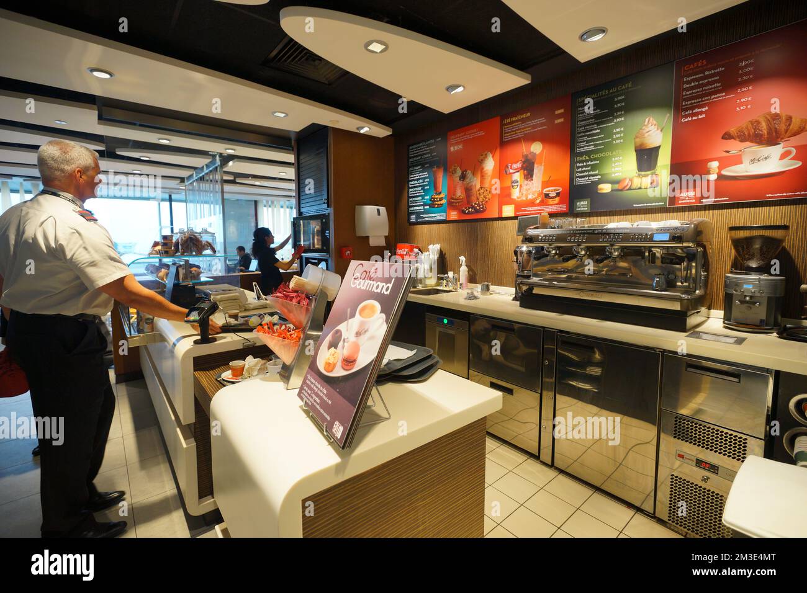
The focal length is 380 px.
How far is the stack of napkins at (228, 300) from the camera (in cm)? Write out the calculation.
Edge pixels: (209, 298), (247, 298)
Actual span ≈ 22.2 cm
Span in the image = 247 - 209 = 38 px
Distance = focal length * actual span / span in the image = 380 * 22.2 / 38 = 222.0 cm
